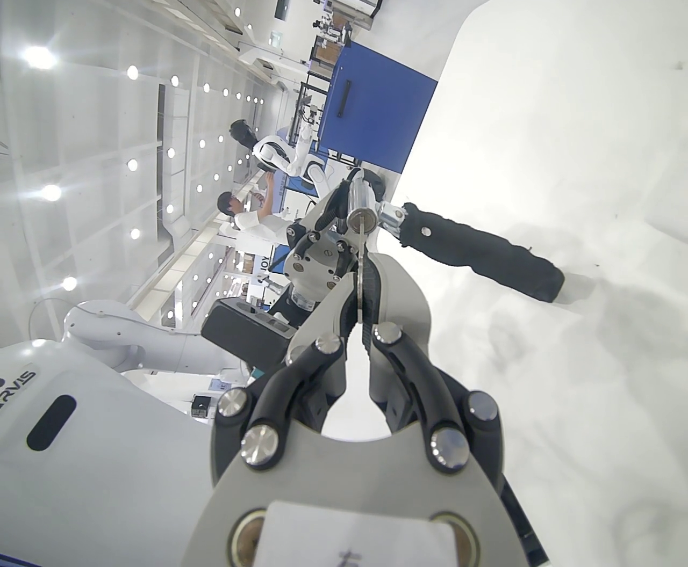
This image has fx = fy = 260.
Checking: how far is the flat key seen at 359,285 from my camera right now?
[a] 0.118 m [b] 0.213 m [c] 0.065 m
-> a
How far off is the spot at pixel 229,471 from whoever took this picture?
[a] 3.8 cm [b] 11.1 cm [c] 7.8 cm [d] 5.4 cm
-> d
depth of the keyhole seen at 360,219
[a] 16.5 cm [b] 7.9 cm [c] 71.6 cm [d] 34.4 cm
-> a
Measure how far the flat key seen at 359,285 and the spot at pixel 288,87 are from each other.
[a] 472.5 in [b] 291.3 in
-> b
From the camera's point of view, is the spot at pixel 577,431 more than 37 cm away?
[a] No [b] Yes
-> a
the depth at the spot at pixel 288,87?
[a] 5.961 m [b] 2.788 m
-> a
